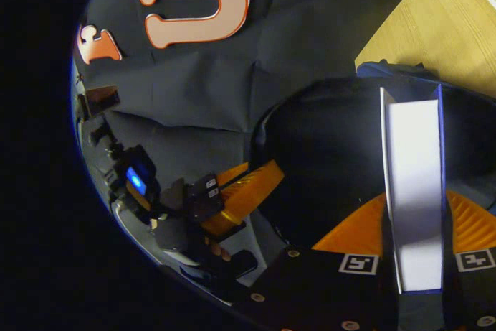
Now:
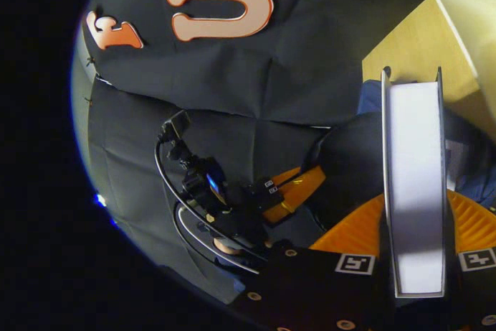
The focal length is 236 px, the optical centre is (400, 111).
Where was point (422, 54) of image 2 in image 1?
[421, 38]
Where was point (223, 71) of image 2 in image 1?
[204, 81]
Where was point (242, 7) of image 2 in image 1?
[216, 2]
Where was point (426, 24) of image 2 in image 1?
[421, 3]
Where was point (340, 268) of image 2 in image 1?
on the gripper
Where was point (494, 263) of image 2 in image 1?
on the gripper
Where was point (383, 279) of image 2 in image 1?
on the gripper
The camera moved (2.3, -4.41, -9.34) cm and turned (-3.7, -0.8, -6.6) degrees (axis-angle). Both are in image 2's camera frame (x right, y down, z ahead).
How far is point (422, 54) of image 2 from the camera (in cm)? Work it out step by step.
In image 1: (421, 38)
Lens distortion: too large to triangulate
Estimated depth ≈ 56.8 cm
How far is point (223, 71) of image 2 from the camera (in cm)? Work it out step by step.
In image 1: (204, 81)
Lens distortion: too large to triangulate
Estimated depth ≈ 59.9 cm
